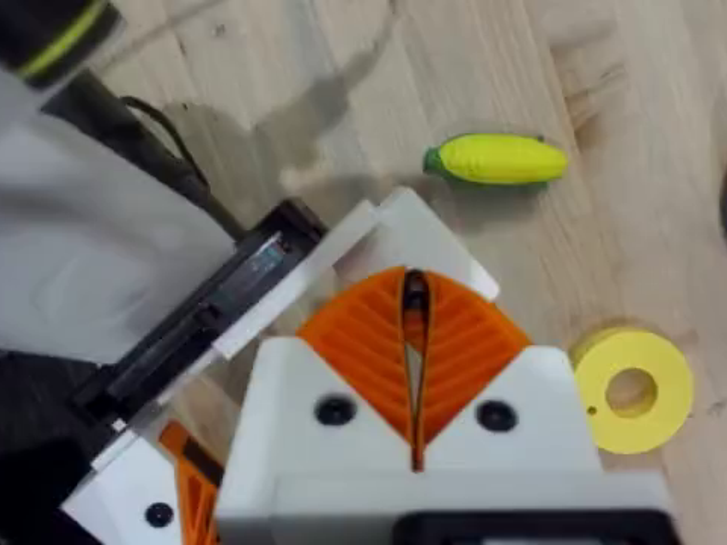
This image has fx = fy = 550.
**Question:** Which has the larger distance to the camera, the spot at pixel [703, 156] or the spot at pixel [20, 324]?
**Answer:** The farther one is the spot at pixel [703, 156].

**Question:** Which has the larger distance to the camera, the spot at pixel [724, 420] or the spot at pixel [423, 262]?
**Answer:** The farther one is the spot at pixel [724, 420].

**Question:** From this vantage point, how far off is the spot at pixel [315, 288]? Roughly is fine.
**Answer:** I'd estimate 380mm.

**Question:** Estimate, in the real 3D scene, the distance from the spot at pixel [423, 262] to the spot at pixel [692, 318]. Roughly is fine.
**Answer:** About 281mm, straight-line.

